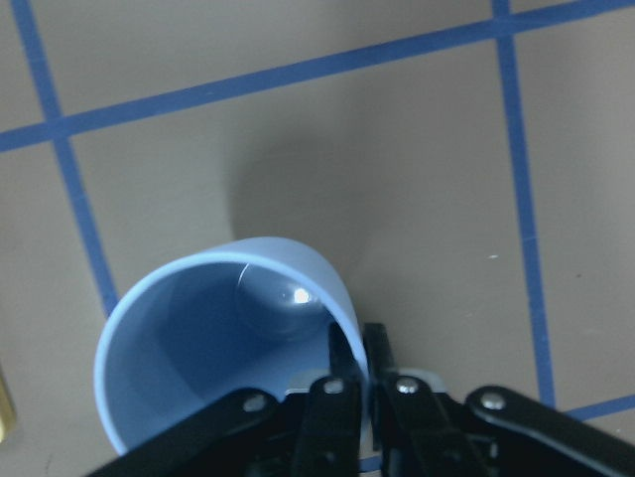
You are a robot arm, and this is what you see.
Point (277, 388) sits 7.8 in from the camera.
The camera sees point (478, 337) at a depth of 11.0 in.
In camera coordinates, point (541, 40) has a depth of 9.6 in.
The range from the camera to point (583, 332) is 11.1 in.
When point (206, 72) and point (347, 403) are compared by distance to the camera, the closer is point (347, 403).
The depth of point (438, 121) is 9.8 in.
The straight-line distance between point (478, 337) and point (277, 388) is 5.5 in.
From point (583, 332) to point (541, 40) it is 6.8 in.
